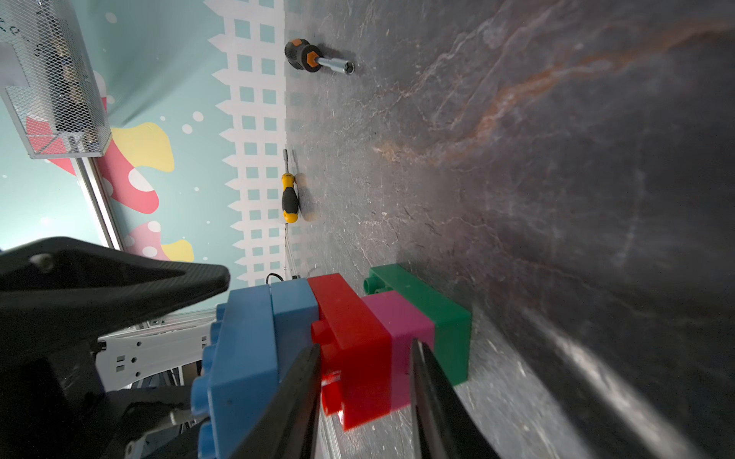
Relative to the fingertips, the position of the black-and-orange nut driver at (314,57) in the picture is higher.
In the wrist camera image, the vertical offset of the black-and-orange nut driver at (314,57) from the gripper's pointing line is 11.2 cm up.
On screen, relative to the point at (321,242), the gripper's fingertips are lower.
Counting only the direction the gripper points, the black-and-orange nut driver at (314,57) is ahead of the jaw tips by 26.2 cm.
